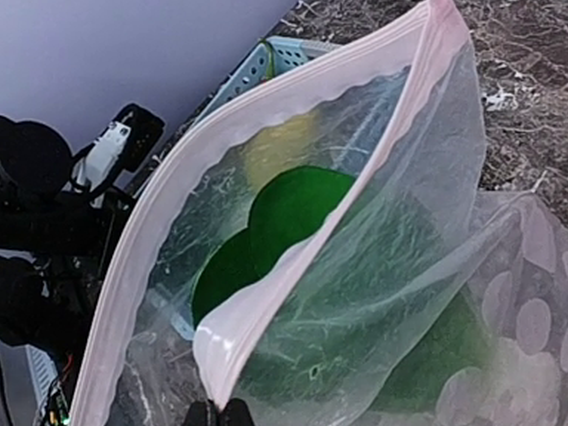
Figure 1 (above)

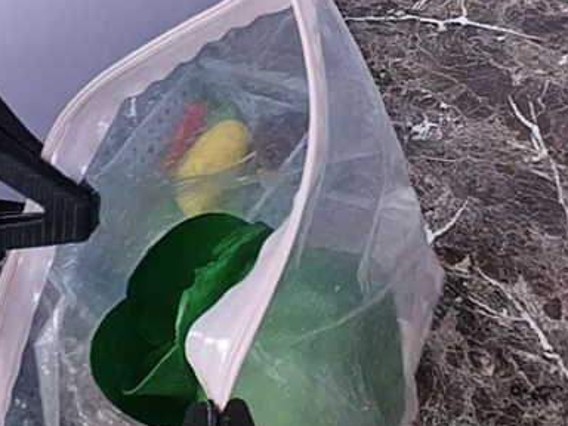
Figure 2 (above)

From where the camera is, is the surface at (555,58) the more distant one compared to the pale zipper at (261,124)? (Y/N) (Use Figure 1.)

Y.

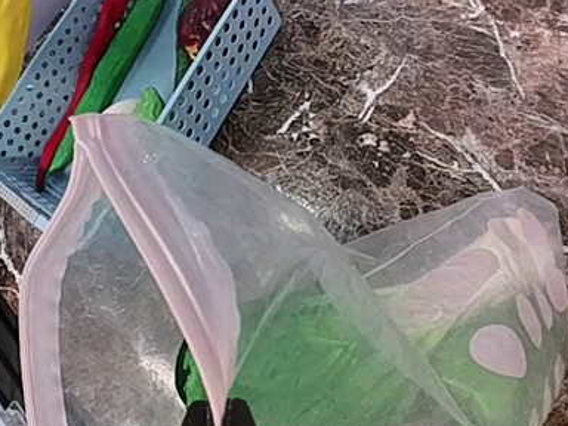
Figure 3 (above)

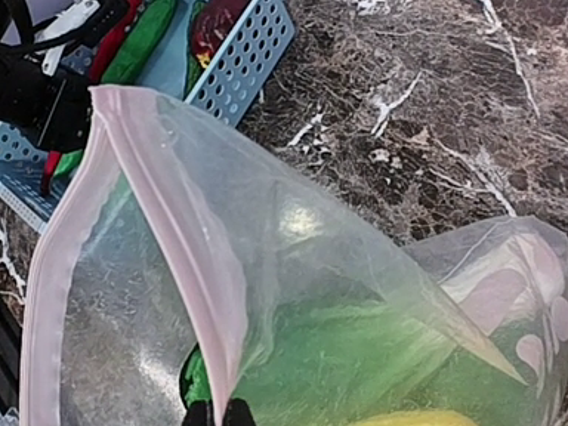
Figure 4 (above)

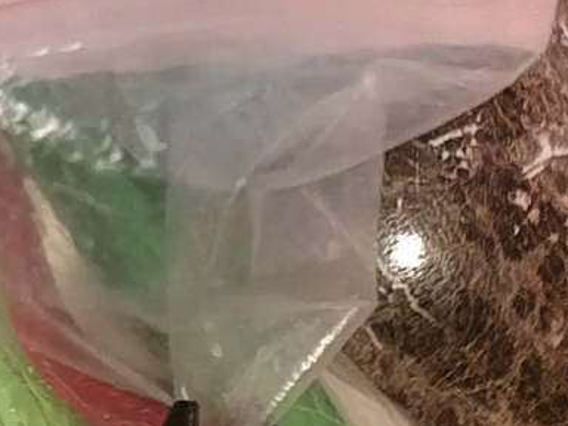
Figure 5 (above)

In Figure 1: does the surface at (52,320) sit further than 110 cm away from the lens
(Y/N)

N.

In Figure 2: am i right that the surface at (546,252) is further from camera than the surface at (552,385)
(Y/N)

Y.

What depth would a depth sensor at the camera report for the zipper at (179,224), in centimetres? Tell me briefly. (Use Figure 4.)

Roughly 9.8 cm.

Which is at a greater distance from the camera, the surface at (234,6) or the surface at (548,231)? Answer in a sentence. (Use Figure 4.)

The surface at (234,6) sits farther back.

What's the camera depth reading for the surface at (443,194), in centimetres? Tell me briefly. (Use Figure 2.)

Somewhere near 44.3 cm.

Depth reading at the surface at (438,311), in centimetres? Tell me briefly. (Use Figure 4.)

Around 26.6 cm.

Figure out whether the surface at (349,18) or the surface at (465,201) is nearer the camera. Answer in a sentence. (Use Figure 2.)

The surface at (465,201) is nearer the lens.

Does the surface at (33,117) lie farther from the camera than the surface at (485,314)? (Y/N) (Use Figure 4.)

Y.

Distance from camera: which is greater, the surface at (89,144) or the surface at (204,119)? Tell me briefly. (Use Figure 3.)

The surface at (204,119), I'd say.

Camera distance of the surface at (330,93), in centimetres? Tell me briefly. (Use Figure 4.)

About 43.2 cm.

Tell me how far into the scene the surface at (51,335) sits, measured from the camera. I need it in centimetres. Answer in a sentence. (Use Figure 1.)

It's 53.2 cm away.

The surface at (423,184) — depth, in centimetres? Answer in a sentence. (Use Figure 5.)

The surface at (423,184) sits about 34.0 cm away.

